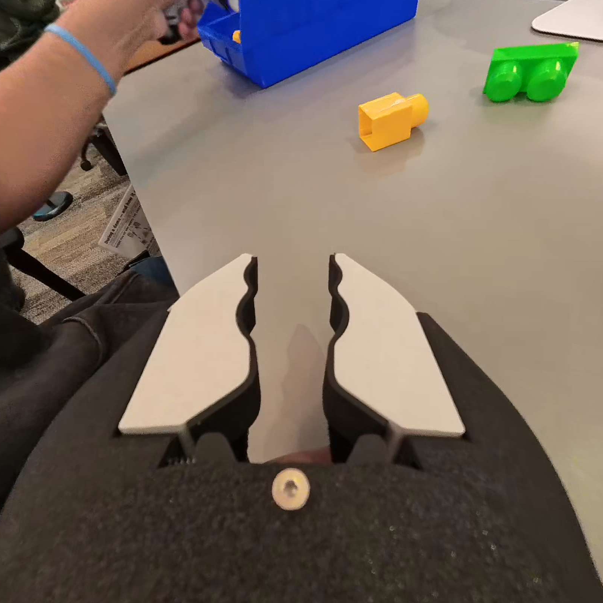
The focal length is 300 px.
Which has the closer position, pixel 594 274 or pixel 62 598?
pixel 62 598

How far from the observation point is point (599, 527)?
0.128m

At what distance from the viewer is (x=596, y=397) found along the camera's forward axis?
149 mm

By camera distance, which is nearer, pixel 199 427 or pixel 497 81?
pixel 199 427

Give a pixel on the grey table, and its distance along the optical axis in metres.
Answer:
[480,231], 0.210 metres

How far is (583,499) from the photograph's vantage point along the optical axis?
0.133m

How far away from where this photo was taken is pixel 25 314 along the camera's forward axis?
132.9cm

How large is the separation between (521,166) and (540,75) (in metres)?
0.098

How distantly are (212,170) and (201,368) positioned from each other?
30.2 centimetres

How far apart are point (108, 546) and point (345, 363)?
0.178 ft

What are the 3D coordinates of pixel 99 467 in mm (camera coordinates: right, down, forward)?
(-37, 30, 57)

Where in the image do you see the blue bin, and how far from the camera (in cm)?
(324, 6), 35.9 cm

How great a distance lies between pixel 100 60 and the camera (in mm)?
282

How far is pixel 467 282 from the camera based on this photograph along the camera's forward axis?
193 millimetres

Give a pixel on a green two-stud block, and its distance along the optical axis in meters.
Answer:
(531, 72), 0.265 meters

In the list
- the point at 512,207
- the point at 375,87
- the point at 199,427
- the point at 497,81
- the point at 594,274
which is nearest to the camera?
the point at 199,427

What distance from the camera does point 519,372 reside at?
0.161 m

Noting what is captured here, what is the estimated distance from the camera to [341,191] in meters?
0.261

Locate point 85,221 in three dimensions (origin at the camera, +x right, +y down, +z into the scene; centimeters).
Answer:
(-120.0, -45.1, 161.3)

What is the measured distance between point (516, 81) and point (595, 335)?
9.41 inches
